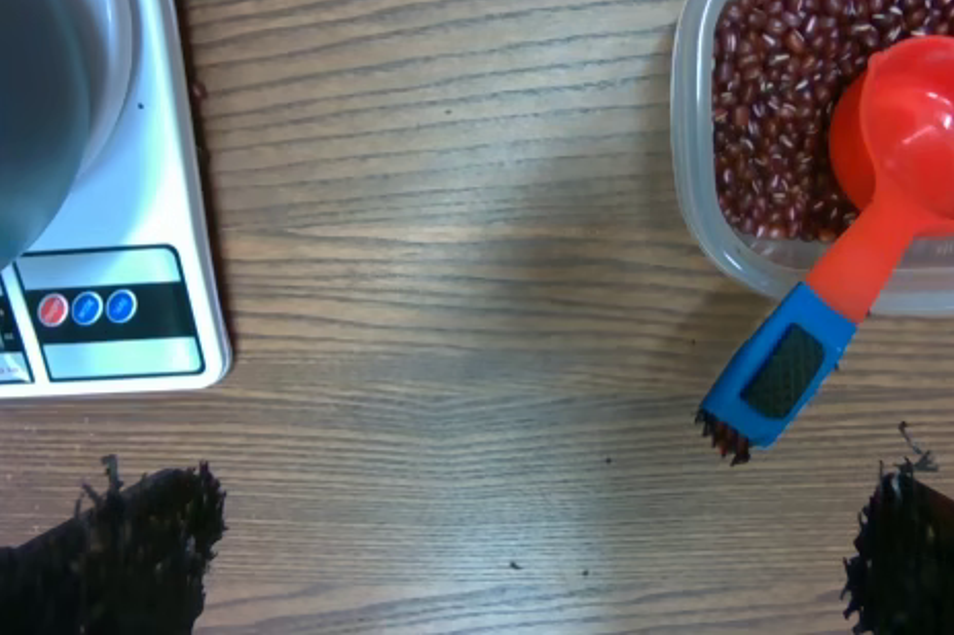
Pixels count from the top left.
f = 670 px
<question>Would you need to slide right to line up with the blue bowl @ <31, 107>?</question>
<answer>No</answer>
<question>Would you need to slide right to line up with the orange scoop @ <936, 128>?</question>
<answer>Yes</answer>
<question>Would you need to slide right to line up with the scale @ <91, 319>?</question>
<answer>No</answer>
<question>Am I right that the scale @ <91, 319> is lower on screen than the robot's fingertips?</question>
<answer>No</answer>
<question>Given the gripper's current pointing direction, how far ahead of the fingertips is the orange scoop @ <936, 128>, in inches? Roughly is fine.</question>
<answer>6 inches</answer>
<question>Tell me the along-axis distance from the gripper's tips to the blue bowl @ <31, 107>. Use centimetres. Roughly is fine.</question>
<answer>11 centimetres</answer>
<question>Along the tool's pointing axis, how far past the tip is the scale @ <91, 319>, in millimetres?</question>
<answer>158 millimetres</answer>
